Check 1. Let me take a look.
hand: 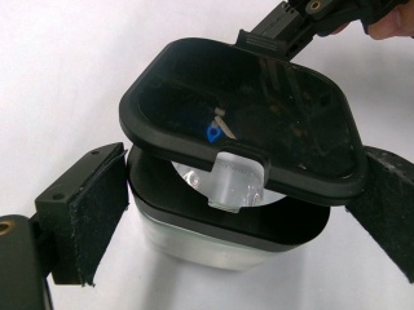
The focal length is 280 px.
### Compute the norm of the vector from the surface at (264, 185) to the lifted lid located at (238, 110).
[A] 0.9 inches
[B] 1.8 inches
[A] 0.9 inches

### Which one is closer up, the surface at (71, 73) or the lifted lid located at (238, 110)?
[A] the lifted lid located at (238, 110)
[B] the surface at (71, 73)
[A] the lifted lid located at (238, 110)

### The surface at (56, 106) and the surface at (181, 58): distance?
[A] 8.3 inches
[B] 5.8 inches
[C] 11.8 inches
[B] 5.8 inches

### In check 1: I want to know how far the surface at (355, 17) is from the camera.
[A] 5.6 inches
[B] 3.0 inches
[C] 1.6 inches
[A] 5.6 inches

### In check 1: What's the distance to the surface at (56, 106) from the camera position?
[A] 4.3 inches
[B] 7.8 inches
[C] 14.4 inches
[B] 7.8 inches

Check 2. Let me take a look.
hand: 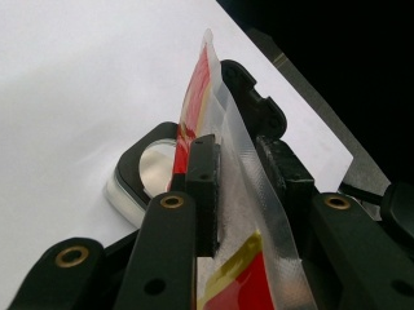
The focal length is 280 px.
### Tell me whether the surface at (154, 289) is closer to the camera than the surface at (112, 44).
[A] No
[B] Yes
[B] Yes

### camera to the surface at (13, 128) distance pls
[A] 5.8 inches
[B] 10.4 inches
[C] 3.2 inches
[B] 10.4 inches

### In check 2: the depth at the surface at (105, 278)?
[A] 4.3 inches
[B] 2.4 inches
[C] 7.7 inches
[B] 2.4 inches

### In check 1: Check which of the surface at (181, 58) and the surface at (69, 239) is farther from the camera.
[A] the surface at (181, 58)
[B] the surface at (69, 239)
[A] the surface at (181, 58)

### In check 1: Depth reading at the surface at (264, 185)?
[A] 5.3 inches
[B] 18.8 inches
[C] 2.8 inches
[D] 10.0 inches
[C] 2.8 inches

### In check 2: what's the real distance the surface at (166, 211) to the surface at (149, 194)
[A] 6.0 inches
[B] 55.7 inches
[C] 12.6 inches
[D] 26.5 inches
[A] 6.0 inches

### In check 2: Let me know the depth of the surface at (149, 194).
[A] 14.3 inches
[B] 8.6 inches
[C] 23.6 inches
[B] 8.6 inches

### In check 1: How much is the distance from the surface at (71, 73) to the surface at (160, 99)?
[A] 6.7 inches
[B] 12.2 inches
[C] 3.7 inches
[A] 6.7 inches

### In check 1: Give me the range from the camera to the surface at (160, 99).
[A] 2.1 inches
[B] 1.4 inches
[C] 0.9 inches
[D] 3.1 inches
[D] 3.1 inches

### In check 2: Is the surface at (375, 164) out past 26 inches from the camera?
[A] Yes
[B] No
[A] Yes

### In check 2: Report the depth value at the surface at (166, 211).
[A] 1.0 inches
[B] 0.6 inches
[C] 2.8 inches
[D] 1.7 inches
[C] 2.8 inches

